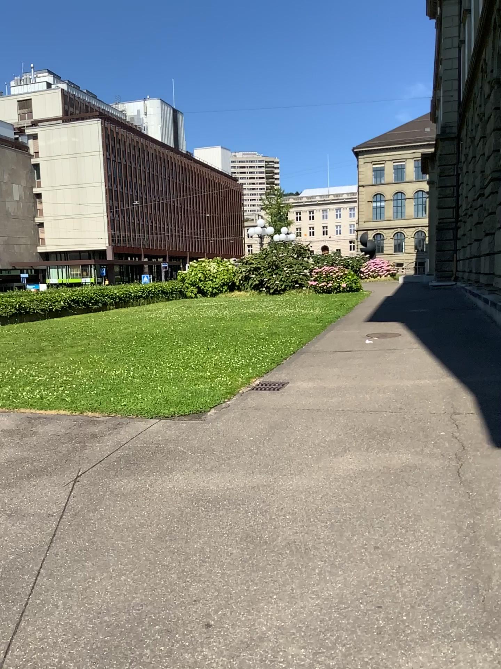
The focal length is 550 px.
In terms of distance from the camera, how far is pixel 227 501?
3.47 metres

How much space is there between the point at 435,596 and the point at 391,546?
462 mm

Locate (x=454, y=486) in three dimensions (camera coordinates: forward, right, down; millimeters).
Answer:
(3533, 1304, 1011)

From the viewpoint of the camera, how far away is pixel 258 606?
2367 mm

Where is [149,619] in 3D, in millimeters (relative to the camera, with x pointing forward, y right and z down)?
(2324, -422, 1223)

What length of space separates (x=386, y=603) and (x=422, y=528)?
2.47ft

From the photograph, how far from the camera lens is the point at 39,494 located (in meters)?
3.63

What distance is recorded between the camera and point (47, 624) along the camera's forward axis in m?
2.33

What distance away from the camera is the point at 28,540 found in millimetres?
3096

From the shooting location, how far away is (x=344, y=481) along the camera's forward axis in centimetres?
377

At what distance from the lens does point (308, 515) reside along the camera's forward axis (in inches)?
128

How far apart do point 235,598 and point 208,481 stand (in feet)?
4.80

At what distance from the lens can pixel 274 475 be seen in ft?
12.9

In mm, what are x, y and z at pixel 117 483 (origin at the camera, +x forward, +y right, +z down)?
(3873, -922, 1090)

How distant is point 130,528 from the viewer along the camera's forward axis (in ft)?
10.5
